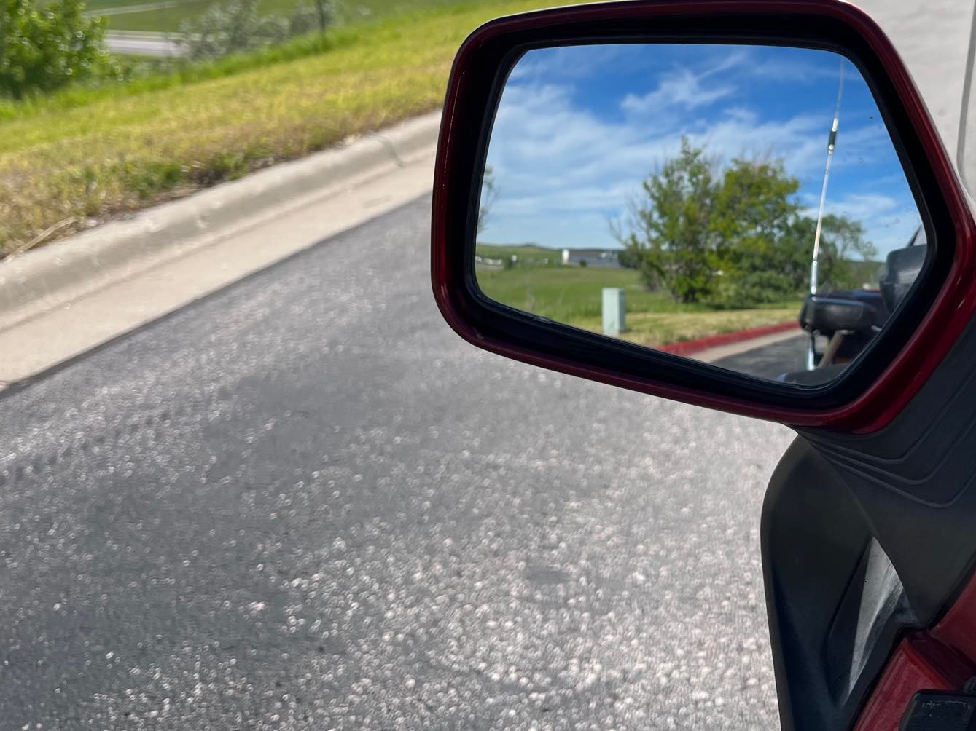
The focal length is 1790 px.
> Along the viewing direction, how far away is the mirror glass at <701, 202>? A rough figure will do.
67 centimetres.
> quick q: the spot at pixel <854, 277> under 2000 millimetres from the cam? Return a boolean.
True
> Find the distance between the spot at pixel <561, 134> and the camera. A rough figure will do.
74 centimetres.
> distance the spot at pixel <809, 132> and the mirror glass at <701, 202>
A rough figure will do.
6 centimetres.
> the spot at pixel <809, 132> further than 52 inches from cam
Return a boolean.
False
